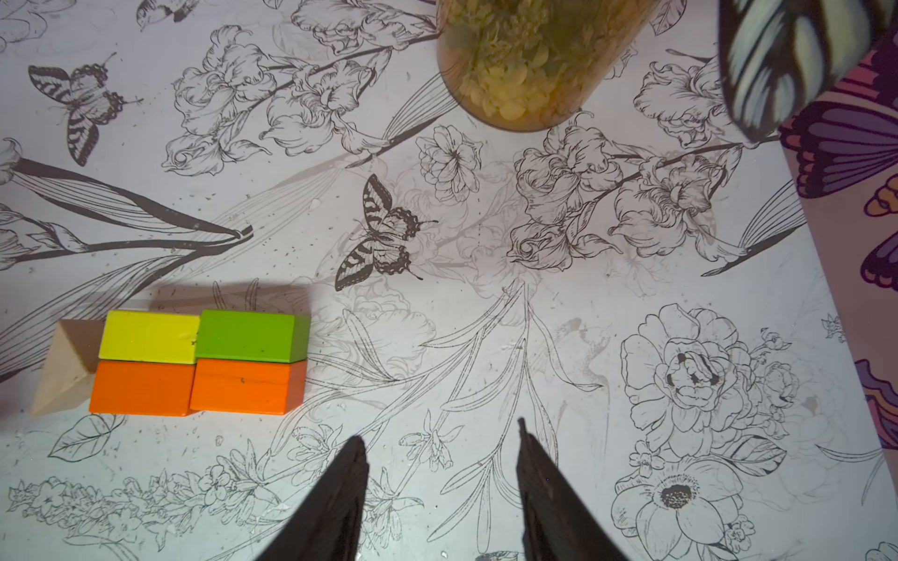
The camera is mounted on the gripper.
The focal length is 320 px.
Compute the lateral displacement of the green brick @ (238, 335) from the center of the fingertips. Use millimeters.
135 to the left
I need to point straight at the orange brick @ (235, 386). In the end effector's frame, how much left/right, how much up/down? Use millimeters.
133 to the left; 62 down
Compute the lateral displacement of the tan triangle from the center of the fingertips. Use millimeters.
239 to the left
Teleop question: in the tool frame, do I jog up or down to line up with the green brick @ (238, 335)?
down
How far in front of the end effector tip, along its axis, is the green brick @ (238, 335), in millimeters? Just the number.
104
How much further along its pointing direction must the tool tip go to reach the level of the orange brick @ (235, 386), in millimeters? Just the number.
87
